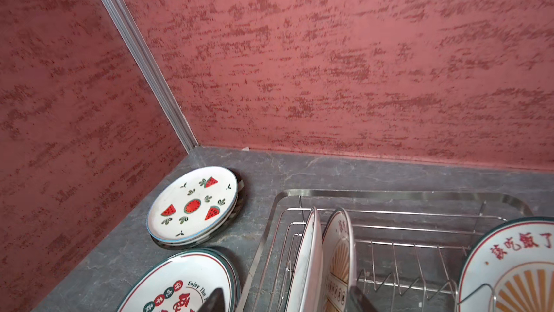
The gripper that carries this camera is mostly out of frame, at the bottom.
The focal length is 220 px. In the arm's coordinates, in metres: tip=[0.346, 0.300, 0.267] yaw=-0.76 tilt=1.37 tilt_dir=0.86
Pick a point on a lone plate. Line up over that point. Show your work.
Lone plate: at (532, 291)
Where the gripper would land: below the image
Error right in the image ≈ 0.206 m
Error up in the image ≈ 0.055 m
Image right, in the arm's axes = (cos(yaw), sin(yaw)) = (cos(-0.76), sin(-0.76)) = (0.725, -0.689)
Image up, in the arm's axes = (-sin(yaw), cos(yaw)) = (0.689, 0.725)
Move = error right * image right + error up * image up = 0.206 * (0.725, -0.689) + 0.055 * (0.689, 0.725) = (0.187, -0.102) m
New position = tip + move = (0.346, 0.300) + (0.187, -0.102) = (0.533, 0.198) m
Distance to move = sqrt(0.187^2 + (-0.102)^2) = 0.213 m
Lined up before moving (within 0.02 m)? 0.213 >= 0.02, so no
